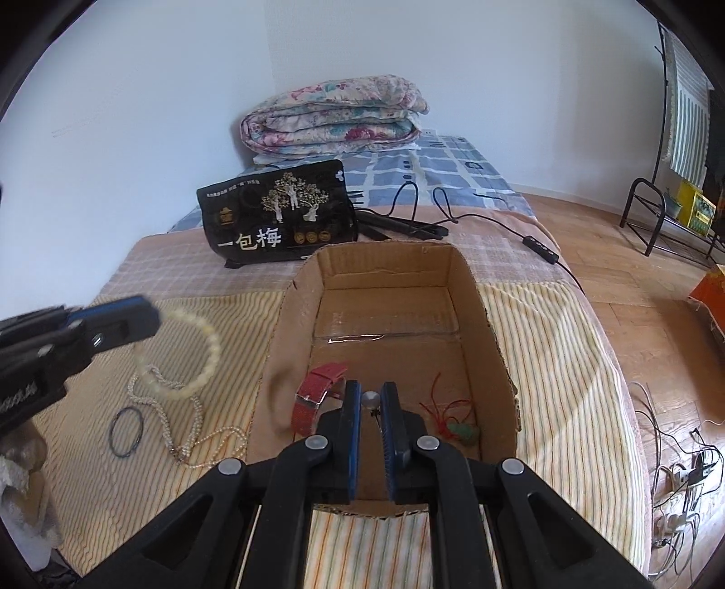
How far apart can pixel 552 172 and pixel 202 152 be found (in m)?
1.830

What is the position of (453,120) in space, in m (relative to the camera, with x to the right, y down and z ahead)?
(0.480, -1.058, 1.183)

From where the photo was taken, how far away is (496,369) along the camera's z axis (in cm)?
19.2

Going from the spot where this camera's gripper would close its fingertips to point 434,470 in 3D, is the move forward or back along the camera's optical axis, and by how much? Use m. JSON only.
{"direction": "back", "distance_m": 0.060}

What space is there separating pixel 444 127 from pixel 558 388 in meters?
1.508

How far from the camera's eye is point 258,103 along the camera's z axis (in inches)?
39.58

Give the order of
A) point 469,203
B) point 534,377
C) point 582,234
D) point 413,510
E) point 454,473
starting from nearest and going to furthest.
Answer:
point 454,473, point 413,510, point 534,377, point 469,203, point 582,234

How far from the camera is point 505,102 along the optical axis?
1.031 m

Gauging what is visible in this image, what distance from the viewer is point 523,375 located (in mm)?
239

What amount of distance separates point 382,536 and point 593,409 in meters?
0.230

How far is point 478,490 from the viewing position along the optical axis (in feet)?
0.207

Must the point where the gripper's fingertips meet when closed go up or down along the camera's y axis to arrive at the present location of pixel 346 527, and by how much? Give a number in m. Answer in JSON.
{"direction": "down", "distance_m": 0.124}

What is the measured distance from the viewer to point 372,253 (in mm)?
316

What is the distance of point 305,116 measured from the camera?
86.8cm

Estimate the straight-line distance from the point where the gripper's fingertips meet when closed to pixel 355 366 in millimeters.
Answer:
138

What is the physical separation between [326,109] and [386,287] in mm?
925

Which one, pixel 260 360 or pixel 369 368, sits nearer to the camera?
pixel 369 368

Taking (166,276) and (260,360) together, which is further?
(166,276)

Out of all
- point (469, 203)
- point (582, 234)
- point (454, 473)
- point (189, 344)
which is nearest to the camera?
point (454, 473)

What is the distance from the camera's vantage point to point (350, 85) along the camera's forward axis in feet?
2.507

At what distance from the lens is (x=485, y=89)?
1.007 metres

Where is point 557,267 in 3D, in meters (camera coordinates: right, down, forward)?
(0.301, -0.077, 0.357)

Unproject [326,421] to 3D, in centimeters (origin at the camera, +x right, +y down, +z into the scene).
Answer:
(-1.3, 3.6, 9.0)

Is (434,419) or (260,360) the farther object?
(260,360)

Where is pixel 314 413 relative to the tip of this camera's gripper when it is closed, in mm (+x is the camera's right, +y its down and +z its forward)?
(-36, 30, 51)

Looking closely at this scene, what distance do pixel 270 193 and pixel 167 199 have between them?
0.605m

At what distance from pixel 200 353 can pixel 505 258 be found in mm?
441
